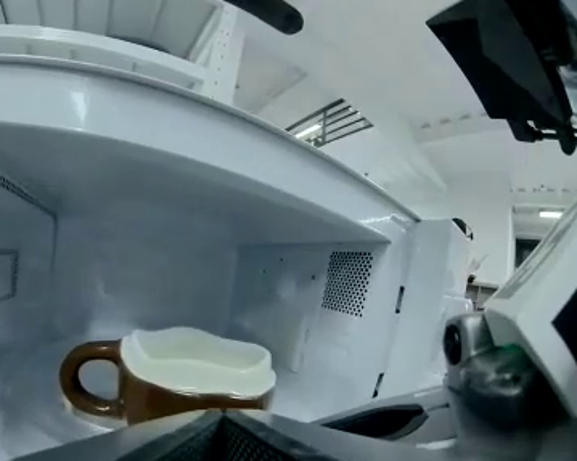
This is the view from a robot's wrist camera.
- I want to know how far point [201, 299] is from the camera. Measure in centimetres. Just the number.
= 35.1
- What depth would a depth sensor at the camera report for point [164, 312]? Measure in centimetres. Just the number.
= 31.5
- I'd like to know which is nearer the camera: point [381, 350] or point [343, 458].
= point [343, 458]
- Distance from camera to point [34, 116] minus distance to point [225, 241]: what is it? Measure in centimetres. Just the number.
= -31.5
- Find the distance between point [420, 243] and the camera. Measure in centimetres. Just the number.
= 22.1
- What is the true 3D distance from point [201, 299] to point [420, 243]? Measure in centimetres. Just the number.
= 30.2
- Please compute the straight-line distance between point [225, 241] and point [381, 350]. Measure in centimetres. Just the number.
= 27.2
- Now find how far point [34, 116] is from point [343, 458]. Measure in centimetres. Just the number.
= 16.4
